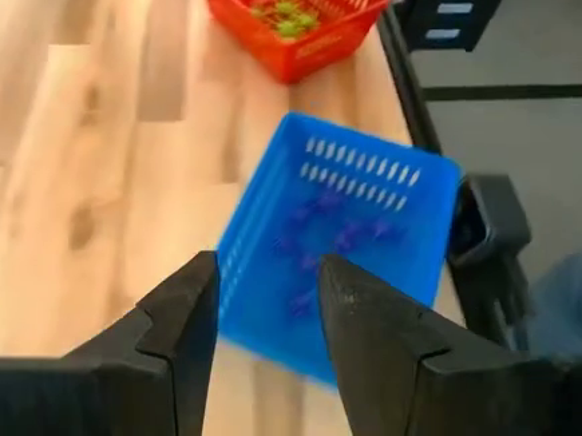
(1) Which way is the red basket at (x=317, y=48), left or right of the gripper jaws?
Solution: Right
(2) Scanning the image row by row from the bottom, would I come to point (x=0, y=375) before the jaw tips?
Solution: Yes
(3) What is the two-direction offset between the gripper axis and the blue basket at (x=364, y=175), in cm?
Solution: 8.0 cm right, 3.1 cm down
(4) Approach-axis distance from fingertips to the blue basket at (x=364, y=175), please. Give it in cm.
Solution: 19.0 cm
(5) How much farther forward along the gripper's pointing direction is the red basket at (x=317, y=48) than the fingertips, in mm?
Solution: 287 mm
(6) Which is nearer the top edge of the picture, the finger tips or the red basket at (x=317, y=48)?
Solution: The red basket at (x=317, y=48)
